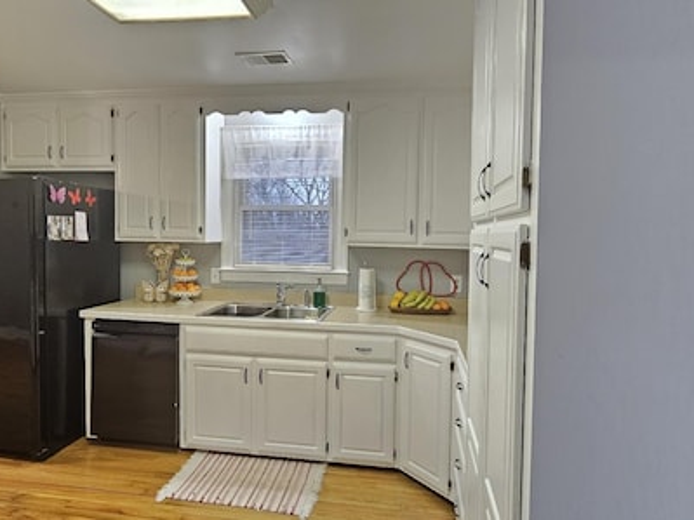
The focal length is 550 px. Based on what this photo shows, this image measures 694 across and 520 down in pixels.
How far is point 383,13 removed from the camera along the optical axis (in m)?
2.25

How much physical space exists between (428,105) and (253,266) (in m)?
1.54

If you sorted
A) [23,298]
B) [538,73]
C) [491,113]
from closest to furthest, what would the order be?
[538,73], [491,113], [23,298]

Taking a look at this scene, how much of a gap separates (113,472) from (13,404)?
718 mm

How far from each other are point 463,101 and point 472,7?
1.06 metres

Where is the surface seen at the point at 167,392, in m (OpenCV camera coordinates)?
(-1.05, 0.77, 3.20)

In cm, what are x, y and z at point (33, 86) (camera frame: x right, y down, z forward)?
(-196, -109, 342)

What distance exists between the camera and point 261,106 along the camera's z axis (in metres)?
3.49

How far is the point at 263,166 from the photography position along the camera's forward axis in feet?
11.9

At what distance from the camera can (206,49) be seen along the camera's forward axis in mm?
2720

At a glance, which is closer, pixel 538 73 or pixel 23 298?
pixel 538 73

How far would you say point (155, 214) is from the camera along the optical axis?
11.7 feet

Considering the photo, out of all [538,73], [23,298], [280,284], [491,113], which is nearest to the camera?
[538,73]

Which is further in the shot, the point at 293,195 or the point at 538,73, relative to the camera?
the point at 293,195

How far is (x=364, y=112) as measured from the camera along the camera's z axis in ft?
11.0

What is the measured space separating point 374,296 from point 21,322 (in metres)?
2.01

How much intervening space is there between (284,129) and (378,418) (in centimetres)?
192

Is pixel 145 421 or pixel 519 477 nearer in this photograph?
pixel 519 477

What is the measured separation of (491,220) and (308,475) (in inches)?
82.9

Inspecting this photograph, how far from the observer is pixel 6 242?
9.88 feet

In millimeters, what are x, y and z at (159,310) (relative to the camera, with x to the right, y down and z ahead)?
(-1142, 307, 3328)

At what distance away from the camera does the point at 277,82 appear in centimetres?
332

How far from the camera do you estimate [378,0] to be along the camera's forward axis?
213 cm
